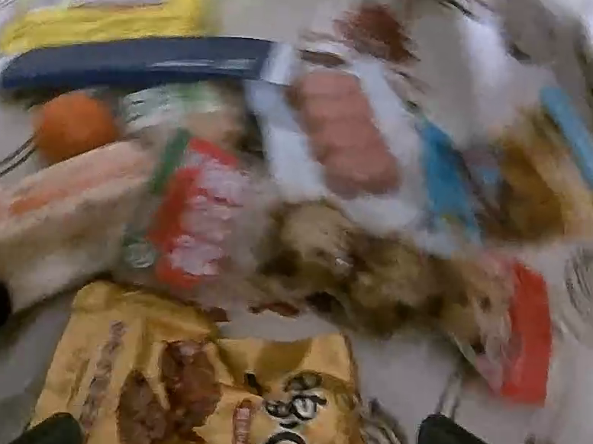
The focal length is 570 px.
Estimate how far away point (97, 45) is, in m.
0.249
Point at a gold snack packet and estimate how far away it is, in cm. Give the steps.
Position in the image: (177, 407)
Edges: (49, 369), (363, 439)
Span in pixels = sqrt((363 - 49)^2 + (439 - 369)^2) = 322 px
Actual span: about 9.6 cm
Distance from the camera = focal length * actual span / span in pixels = 570 * 9.6 / 322 = 17.0 cm
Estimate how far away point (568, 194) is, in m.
0.207
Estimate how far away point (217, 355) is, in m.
0.168
